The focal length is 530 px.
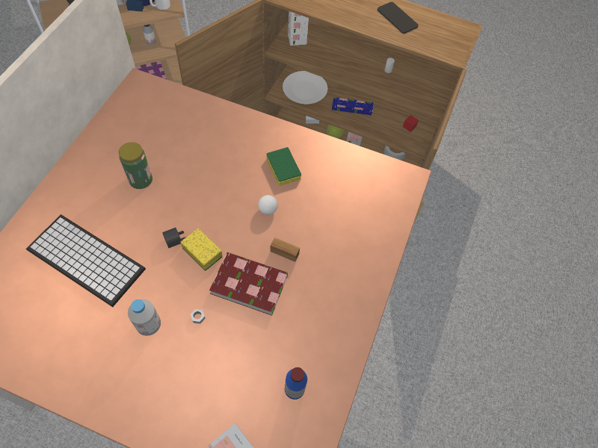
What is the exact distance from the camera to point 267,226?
1.505m

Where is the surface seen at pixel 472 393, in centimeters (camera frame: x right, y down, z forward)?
(68.4, 66.6, 207.8)

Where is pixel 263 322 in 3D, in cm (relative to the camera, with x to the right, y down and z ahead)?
(-9.2, 25.4, 136.3)

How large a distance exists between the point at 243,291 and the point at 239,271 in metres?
0.059

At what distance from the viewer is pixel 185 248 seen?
1429 mm

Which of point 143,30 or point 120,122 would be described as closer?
point 120,122

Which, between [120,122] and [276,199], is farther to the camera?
[120,122]

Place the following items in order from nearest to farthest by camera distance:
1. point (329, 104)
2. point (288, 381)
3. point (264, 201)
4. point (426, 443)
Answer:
point (288, 381)
point (264, 201)
point (426, 443)
point (329, 104)

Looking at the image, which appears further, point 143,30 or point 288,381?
point 143,30

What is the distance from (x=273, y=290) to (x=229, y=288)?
0.377ft

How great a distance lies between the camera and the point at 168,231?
56.47 inches

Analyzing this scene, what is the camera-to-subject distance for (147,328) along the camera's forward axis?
1.286m

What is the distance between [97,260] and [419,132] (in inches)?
60.58

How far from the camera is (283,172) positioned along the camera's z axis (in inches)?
61.73

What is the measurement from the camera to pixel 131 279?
1388mm

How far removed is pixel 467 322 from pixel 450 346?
0.457ft

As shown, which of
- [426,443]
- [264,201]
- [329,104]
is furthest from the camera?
[329,104]

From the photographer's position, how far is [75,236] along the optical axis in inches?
56.70

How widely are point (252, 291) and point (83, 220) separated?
0.530 m

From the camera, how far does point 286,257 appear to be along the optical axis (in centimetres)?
145.6

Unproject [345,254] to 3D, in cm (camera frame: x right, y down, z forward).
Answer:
(13.0, 8.4, 147.4)

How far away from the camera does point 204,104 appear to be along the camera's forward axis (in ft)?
5.649

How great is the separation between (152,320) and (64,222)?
422 millimetres
